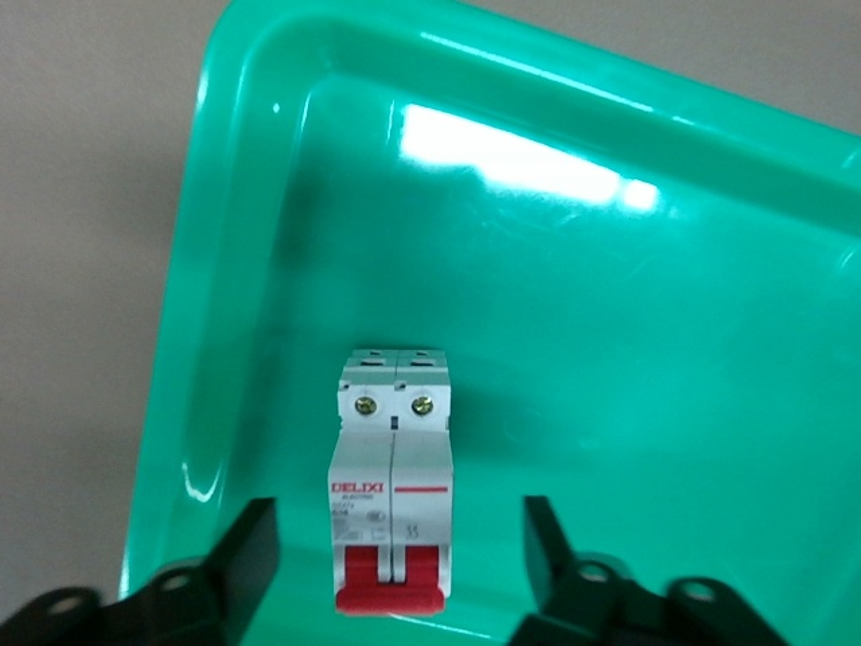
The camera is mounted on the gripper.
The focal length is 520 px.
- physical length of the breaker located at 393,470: 85 mm
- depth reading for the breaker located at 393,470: 147 mm
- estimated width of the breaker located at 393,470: 35 mm
